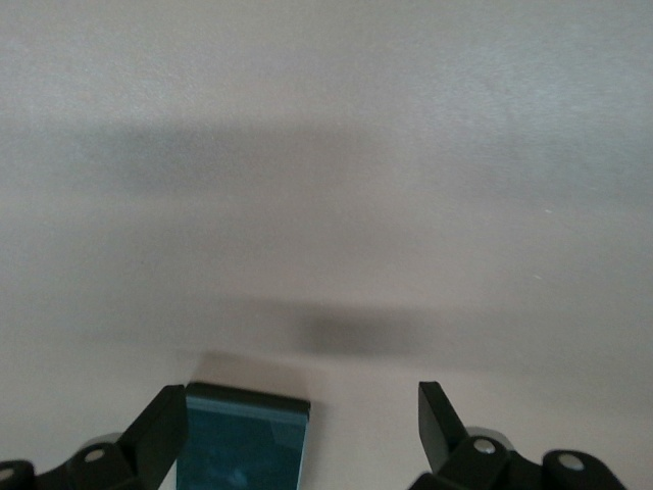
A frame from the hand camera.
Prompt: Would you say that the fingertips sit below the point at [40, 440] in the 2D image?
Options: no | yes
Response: no

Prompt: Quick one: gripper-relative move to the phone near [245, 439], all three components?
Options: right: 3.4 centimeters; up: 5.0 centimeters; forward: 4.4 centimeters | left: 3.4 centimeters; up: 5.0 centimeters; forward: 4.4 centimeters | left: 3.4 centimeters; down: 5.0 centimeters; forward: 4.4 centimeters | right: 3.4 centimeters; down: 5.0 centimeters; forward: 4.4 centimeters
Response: left: 3.4 centimeters; down: 5.0 centimeters; forward: 4.4 centimeters

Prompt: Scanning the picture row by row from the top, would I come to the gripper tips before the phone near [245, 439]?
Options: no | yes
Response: yes

